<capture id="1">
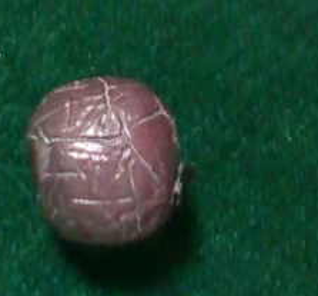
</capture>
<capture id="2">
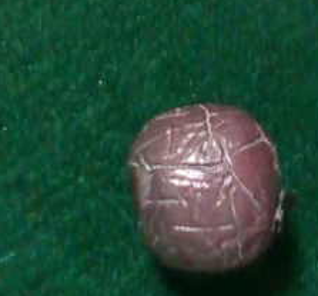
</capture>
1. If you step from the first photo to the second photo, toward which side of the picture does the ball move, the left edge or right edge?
right edge
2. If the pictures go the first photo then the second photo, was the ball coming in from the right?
no
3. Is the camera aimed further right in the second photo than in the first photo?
no
